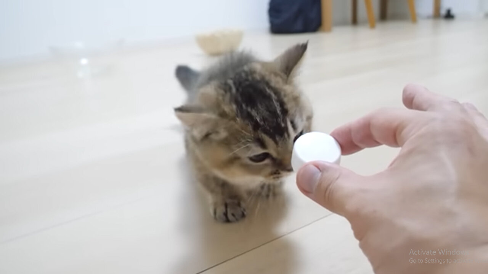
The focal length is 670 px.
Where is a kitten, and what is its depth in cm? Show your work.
Position in the image: (242, 126)
Endpoints: (221, 221), (256, 59)
Span in the image = √((256 - 221)² + (221 - 59)²) = 166 px
Physical span ≈ 12.5 cm
Depth = focal length × physical span / span in the image = 670 × 12.5 / 166 = 50.5 cm
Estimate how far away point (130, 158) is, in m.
0.635
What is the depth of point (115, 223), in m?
0.516
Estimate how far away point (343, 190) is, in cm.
36.1
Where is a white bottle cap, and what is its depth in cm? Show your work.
Position in the image: (315, 149)
Endpoints: (292, 153), (340, 145)
Span in the image = √((340 - 292)² + (153 - 145)²) = 49 px
Physical span ≈ 3.2 cm
Depth = focal length × physical span / span in the image = 670 × 3.2 / 49 = 43.8 cm
